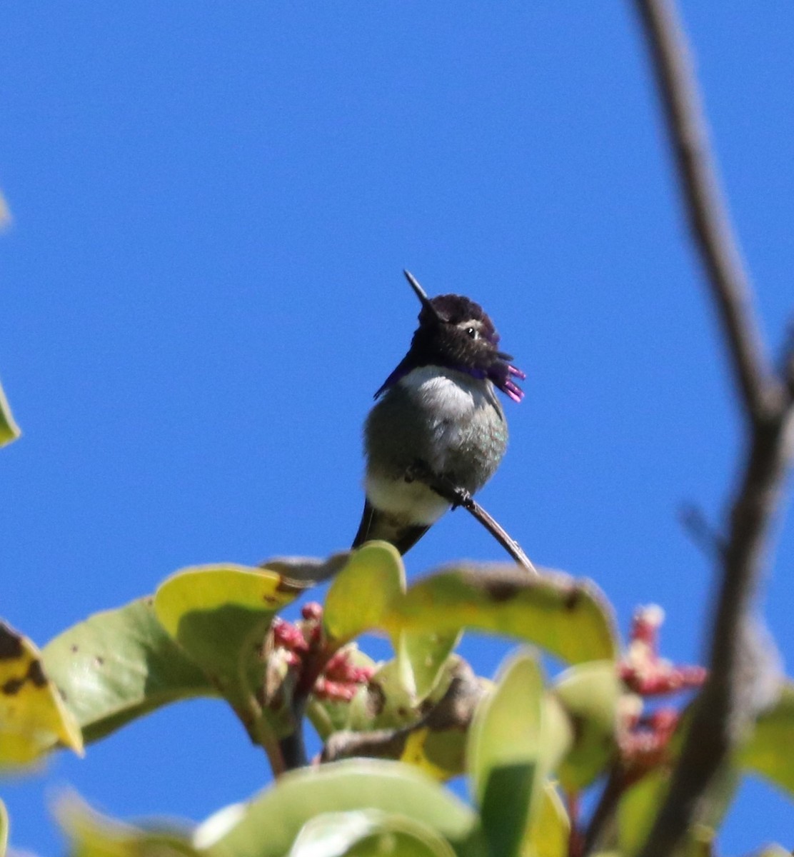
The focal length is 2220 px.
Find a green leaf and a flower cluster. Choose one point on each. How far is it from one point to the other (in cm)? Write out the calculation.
Green leaf: at (510, 609), depth ≈ 52.8 cm
Flower cluster: at (645, 685), depth ≈ 51.2 cm
Gap across the image ≈ 3.4 cm
Depth gap = 52.8 - 51.2 = 1.6 cm
Straight-line distance = sqrt(gap across the image^2 + depth gap^2) = sqrt(3.4^2 + 1.6^2) = 3.8 cm
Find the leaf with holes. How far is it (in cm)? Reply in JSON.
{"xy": [121, 668], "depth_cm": 57.1}
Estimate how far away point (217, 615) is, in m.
0.557
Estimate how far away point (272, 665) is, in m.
0.562
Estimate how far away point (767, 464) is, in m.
0.441
